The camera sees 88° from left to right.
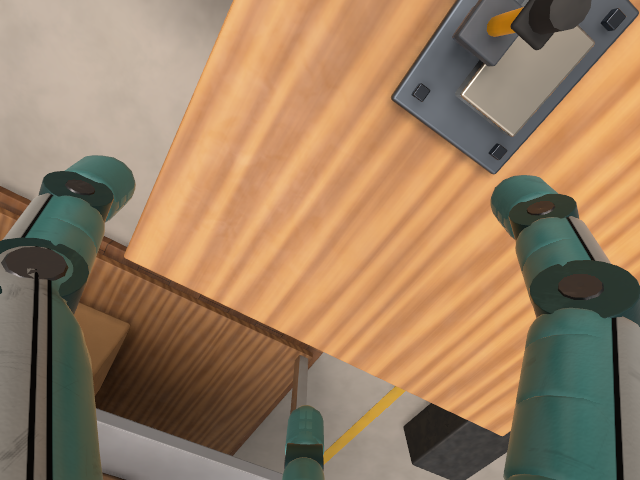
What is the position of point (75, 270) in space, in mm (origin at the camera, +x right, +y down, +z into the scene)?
(-52, 7, 71)

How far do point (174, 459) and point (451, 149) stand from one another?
3.656 ft

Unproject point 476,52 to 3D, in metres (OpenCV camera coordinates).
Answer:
(0.159, -0.191, 0.336)

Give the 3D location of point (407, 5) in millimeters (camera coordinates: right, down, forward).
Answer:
(98, -264, 372)

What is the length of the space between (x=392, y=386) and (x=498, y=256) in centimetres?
148.3

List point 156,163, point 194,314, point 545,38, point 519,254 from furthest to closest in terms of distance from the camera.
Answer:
point 194,314 > point 156,163 > point 545,38 > point 519,254

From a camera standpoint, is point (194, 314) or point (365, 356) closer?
point (365, 356)

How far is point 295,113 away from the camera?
424 mm

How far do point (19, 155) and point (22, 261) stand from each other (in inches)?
62.74

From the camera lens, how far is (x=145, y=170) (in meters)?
1.25

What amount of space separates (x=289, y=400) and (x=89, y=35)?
5.965 feet

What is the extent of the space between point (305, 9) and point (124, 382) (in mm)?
1863

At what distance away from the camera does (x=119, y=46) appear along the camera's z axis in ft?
3.49

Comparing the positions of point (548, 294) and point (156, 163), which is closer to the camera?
point (548, 294)

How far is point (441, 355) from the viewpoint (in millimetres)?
617

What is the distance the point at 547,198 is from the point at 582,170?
1.551 ft

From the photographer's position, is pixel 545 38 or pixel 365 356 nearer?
pixel 545 38

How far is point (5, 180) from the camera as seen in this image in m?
1.26

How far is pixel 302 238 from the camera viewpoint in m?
0.51

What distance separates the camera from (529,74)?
14.64 inches

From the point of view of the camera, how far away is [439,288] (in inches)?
21.57

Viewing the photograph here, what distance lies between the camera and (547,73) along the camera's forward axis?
37.1 cm

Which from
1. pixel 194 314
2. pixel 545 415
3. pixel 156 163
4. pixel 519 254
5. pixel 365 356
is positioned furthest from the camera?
pixel 194 314
